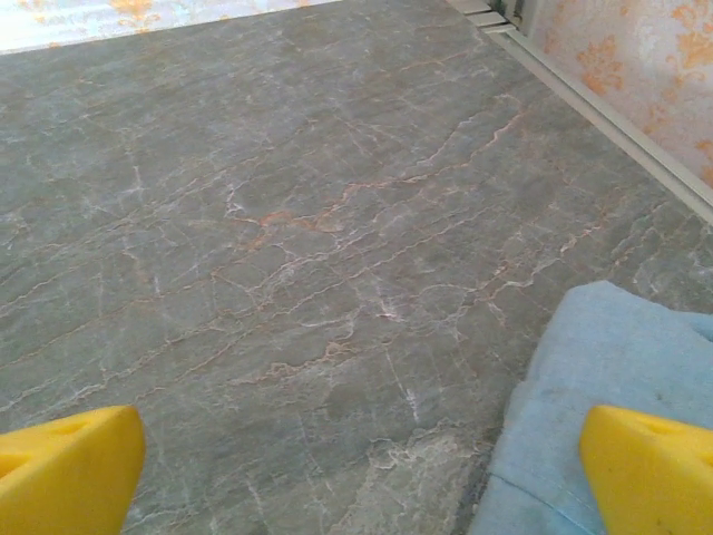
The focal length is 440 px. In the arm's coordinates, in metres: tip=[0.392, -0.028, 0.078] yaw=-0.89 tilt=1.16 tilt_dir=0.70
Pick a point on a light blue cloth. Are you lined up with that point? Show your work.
Light blue cloth: at (602, 390)
Where the gripper would land if lowered straight down: (373, 496)
Offset right in the image ~ 0.061 m
Offset up in the image ~ 0.014 m
Image right, in the arm's axes = (cos(yaw), sin(yaw)) = (cos(-0.89), sin(-0.89)) = (0.629, -0.777)
Image up, in the arm's axes = (-sin(yaw), cos(yaw)) = (0.777, 0.629)
Move = offset right * image right + offset up * image up = 0.061 * (0.629, -0.777) + 0.014 * (0.777, 0.629) = (0.049, -0.039) m
Target = tip + move = (0.392, -0.028) + (0.049, -0.039) = (0.441, -0.067) m
Length of the move = sqrt(0.049**2 + (-0.039)**2) = 0.063 m
Lined up (within 0.02 m)? 0.063 >= 0.02, so no
